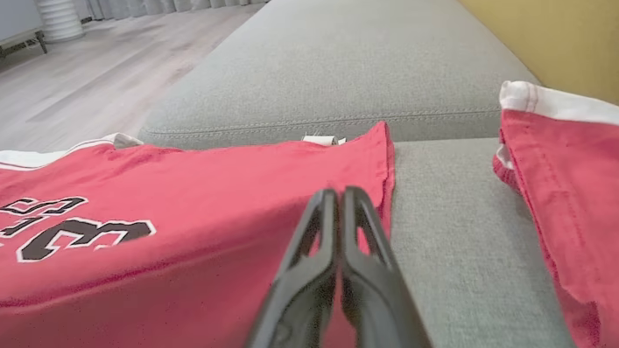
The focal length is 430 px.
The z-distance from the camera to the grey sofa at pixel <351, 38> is 0.69m.
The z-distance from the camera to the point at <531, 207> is 0.18m.
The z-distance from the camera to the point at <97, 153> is 0.40m.
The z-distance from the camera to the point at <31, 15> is 2.63m.
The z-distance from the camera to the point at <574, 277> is 0.16m.
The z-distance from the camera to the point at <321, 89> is 0.55m.
